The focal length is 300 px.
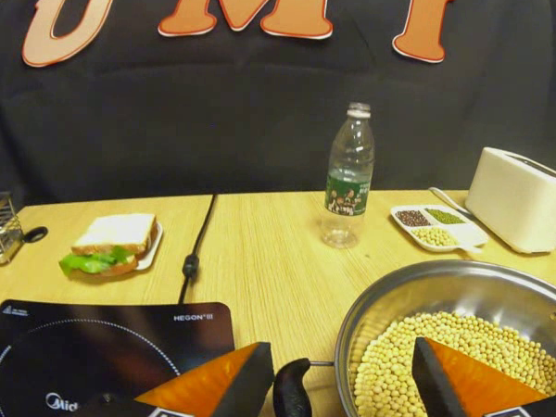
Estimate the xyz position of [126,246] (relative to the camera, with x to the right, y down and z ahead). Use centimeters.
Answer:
(-20.8, 5.5, 36.2)

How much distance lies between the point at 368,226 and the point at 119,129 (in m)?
0.577

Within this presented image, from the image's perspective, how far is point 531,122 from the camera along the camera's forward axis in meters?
0.664

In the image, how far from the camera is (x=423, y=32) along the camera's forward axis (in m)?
0.535

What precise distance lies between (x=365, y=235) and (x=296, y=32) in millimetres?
488

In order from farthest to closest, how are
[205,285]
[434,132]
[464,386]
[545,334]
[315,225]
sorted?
1. [434,132]
2. [315,225]
3. [205,285]
4. [545,334]
5. [464,386]

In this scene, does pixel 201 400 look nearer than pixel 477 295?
Yes

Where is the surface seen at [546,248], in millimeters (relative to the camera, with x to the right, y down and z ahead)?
(494, 83, 380)

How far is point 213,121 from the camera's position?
0.610 meters

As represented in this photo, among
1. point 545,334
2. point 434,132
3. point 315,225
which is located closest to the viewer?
point 545,334

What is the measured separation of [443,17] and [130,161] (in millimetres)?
853

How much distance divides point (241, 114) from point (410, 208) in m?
0.420

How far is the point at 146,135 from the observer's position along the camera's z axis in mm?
595

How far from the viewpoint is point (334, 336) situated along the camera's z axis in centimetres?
27.4

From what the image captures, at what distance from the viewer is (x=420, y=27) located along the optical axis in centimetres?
52.6

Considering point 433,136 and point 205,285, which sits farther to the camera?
point 433,136

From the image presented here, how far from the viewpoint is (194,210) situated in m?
0.551

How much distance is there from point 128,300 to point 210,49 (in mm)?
539

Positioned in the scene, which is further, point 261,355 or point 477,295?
point 477,295

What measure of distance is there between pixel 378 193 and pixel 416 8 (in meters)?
0.547

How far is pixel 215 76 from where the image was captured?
1.844ft

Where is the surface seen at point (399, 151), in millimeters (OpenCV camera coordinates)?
(303, -168, 693)

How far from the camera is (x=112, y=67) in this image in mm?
499
